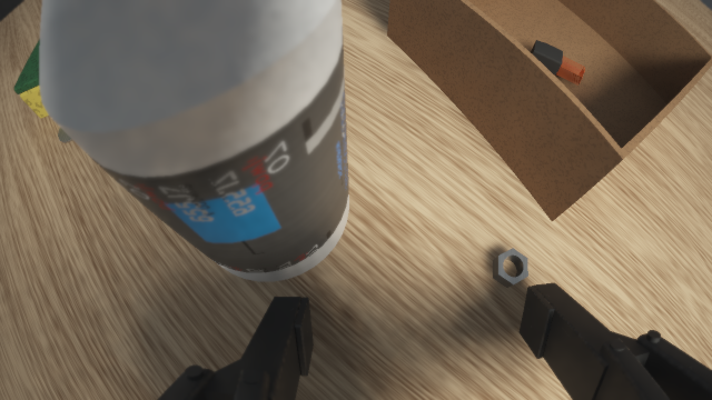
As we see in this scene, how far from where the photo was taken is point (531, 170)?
141mm

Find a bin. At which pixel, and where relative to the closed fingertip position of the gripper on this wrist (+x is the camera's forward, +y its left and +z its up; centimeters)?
[533,101], offset (0.1, -4.3, 7.9)

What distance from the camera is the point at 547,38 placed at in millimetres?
192

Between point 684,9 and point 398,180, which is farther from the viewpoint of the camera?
point 684,9

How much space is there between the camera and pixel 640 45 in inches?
6.78

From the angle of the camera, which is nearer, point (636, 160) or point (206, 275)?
point (206, 275)

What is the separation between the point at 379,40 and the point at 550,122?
110 millimetres

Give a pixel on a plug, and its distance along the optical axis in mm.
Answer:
[557, 62], 166 mm

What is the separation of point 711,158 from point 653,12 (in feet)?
0.35

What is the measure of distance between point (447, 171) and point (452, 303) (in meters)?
0.06

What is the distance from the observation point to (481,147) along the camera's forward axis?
0.16 metres

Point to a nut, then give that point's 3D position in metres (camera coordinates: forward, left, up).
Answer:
[516,261], at (0.133, -0.064, -0.025)

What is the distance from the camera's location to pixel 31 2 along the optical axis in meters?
0.26

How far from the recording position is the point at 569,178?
0.12m

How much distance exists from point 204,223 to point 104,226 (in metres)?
0.11

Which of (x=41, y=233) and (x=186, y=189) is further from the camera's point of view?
(x=41, y=233)

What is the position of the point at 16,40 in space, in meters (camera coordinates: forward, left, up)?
(0.223, 0.345, 0.162)

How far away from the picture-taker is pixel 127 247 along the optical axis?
0.14 metres

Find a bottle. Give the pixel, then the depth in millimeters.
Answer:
(211,118), 48 millimeters

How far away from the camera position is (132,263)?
0.443ft

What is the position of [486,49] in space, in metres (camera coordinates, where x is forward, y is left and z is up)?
(0.129, -0.052, 0.060)
